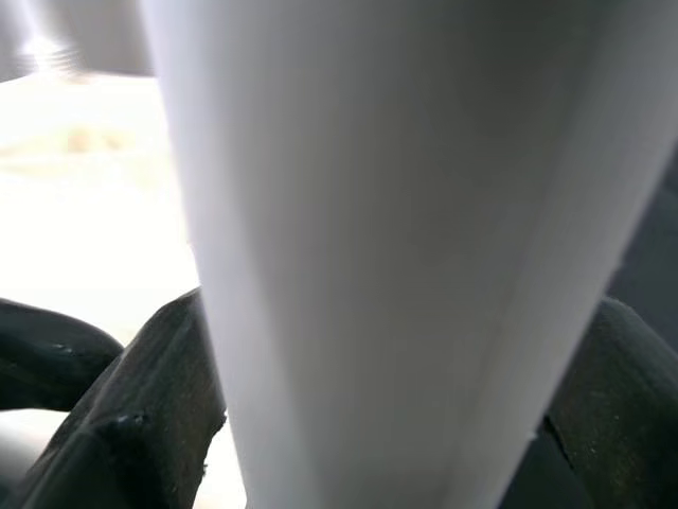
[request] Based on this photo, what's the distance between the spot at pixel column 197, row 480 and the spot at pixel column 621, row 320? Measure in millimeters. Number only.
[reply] 72
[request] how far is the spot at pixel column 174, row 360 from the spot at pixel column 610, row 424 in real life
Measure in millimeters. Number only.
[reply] 66
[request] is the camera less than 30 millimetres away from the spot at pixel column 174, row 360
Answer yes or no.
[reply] No
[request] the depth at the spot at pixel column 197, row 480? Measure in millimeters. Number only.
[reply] 72
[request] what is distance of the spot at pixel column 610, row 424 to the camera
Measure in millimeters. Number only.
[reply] 64
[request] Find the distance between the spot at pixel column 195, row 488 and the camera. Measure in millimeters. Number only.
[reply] 72
